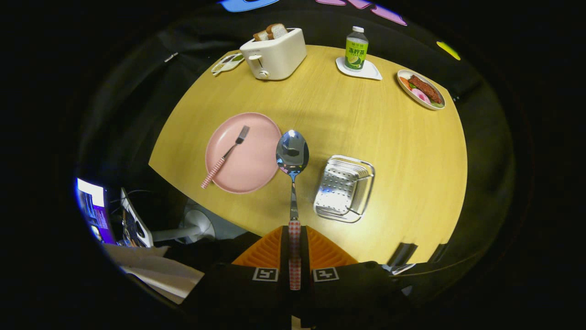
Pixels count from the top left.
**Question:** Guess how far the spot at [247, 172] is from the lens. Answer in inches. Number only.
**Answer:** 12.8

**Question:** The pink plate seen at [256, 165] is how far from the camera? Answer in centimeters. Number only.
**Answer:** 32.6

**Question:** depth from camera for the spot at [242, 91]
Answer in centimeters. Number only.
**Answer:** 38.8

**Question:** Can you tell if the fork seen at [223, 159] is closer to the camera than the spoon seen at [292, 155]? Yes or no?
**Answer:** No

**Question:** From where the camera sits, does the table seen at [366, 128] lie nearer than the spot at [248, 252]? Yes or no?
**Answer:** No

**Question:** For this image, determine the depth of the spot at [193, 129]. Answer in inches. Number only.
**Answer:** 15.1

